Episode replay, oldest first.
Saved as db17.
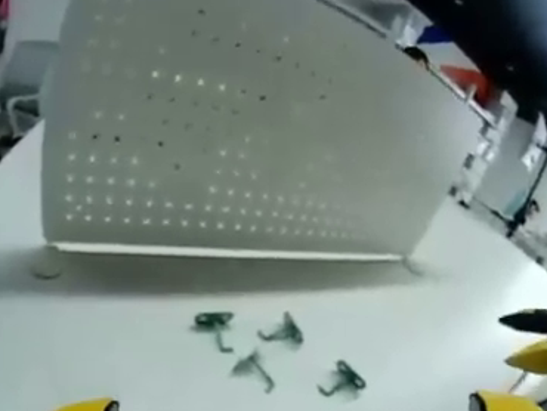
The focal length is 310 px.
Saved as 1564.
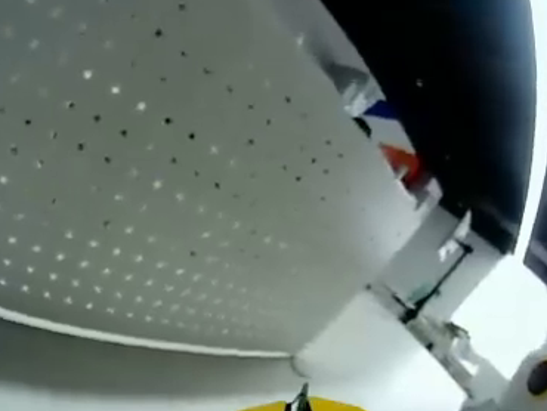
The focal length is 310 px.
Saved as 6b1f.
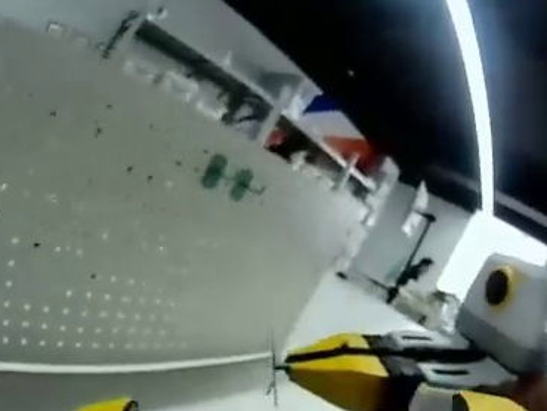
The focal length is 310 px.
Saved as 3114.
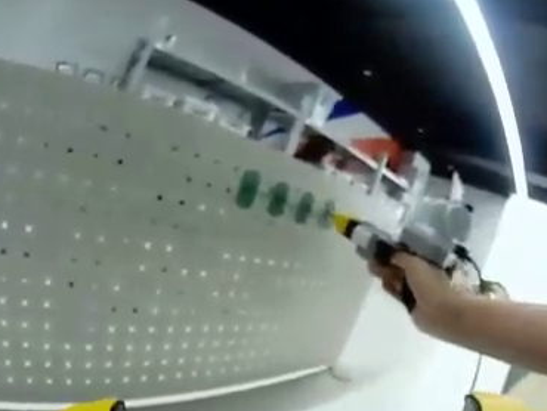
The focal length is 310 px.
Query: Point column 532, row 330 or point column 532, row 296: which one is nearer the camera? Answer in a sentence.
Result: Point column 532, row 330 is in front.
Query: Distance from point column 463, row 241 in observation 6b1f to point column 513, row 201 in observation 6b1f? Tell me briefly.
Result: Somewhere around 127.4 centimetres.
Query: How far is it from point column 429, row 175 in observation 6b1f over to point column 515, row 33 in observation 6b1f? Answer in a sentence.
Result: My estimate is 367.4 centimetres.
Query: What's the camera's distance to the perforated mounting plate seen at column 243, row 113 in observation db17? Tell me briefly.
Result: Close to 36.2 centimetres.
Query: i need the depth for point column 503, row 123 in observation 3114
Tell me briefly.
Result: Close to 256.5 centimetres.
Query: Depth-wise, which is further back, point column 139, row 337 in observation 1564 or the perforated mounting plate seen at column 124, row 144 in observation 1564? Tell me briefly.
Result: Farther: point column 139, row 337 in observation 1564
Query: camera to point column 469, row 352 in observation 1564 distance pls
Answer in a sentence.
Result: That's 345.7 centimetres.
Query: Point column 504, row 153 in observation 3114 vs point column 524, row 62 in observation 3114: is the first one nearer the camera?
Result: No
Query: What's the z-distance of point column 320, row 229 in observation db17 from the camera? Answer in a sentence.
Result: It's roughly 50.9 centimetres from the lens.
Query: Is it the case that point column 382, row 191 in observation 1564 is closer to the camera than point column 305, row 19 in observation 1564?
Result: Yes
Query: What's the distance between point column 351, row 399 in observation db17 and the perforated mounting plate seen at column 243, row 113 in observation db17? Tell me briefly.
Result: About 34.6 centimetres apart.
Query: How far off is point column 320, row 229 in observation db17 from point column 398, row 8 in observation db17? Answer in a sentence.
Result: It's about 301.3 centimetres.
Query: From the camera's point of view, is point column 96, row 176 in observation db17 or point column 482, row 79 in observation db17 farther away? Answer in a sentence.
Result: Point column 482, row 79 in observation db17 is deeper.
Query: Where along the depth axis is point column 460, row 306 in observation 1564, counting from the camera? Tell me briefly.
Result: Approximately 427.8 centimetres.
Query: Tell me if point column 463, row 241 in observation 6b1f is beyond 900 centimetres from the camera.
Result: No
